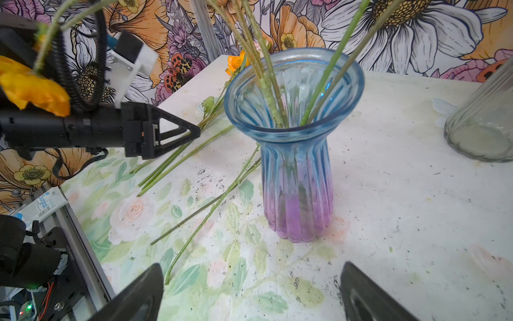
[request] To keep clear of the vase located at [296, 168], should the operator jog the gripper to the left or right, as seen in the camera image?
[reply] left
[request] Suppose the smooth stem located at [332, 61] were carried across to the other side of the gripper. Would the gripper then be to the right of it, as the camera sees it?
[reply] yes
[request] Sideways bump of the smooth stem located at [332, 61] with the gripper: leading edge is left or right, camera view?
[reply] right
[request] With y measured upward from the image's bottom edge, which of the vase located at [296, 168] or the smooth stem located at [332, 61] comes first when sorting by y ascending?
[reply] the vase
